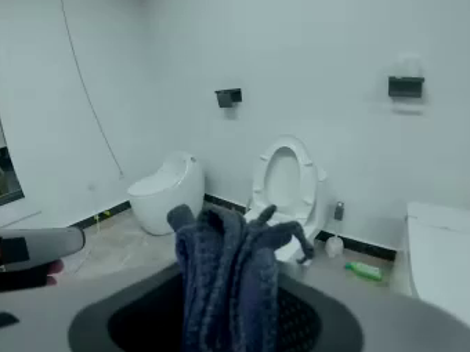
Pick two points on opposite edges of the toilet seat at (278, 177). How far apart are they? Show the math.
Actual size ≈ 34.6 cm
Edge pixels: (255, 175), (317, 182)
Apparent size = √((317 − 255)² + (182 − 175)²) = 62 px
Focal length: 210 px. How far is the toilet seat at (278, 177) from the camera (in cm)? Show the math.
Depth = focal length × actual size ÷ apparent size = 210 × 34.6 ÷ 62 = 117.2 cm
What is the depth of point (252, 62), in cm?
138.2
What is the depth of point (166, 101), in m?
2.189
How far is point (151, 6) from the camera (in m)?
1.938
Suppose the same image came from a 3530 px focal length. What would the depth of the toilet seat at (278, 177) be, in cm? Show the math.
Depth = focal length × actual size ÷ apparent size = 3530 × 34.6 ÷ 62 = 1970.0 cm
